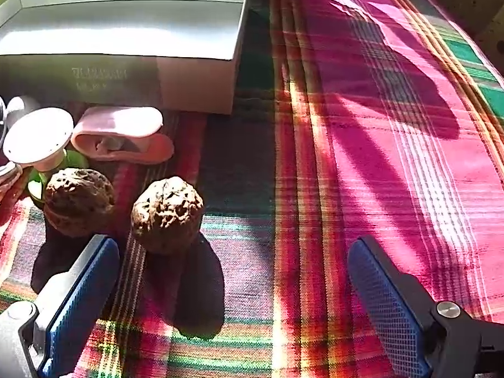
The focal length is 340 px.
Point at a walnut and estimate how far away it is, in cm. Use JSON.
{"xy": [166, 216], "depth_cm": 11.8}
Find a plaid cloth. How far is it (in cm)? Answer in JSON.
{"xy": [234, 369], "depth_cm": 10.1}
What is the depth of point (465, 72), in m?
0.235
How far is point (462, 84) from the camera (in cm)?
22.1
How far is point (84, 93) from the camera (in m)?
0.181
